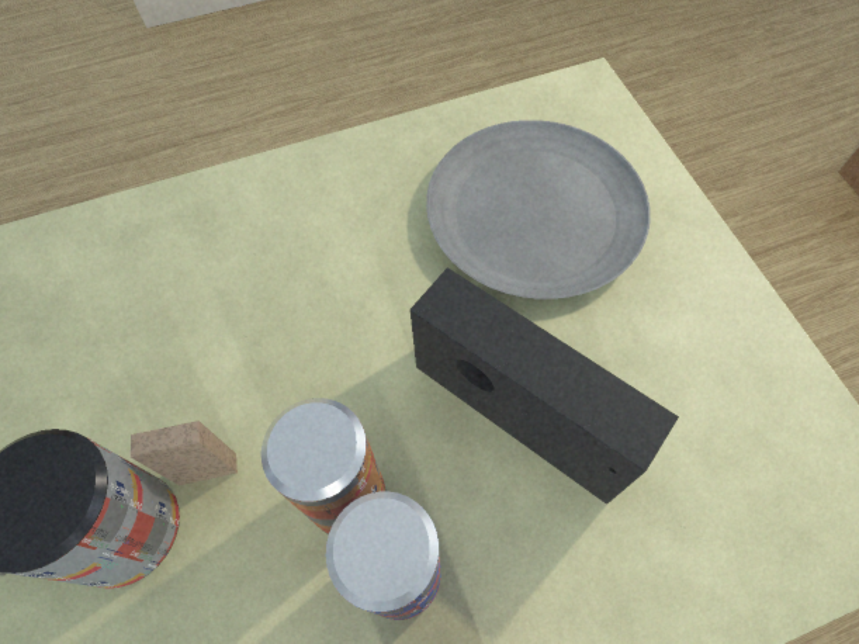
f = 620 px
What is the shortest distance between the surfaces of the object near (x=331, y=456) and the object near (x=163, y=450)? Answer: 0.055m.
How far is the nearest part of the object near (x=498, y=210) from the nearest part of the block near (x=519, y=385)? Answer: 0.042m.
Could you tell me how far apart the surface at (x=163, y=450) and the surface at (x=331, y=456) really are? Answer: 0.127m.
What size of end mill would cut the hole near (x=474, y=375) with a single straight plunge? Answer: 0.031m.
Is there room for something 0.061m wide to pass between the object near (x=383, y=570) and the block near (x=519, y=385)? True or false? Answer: True.
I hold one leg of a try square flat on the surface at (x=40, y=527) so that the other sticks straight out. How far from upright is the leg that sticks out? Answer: 0 degrees.
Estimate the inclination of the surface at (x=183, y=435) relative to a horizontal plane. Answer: 0 degrees.
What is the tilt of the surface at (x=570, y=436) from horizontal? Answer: 90 degrees.
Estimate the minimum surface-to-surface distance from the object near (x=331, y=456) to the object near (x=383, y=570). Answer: 0.008m.
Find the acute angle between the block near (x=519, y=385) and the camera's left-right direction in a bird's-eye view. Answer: 38 degrees.
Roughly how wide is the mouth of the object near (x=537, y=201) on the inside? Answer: 0.186m.
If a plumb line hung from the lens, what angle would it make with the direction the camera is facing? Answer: 27 degrees.
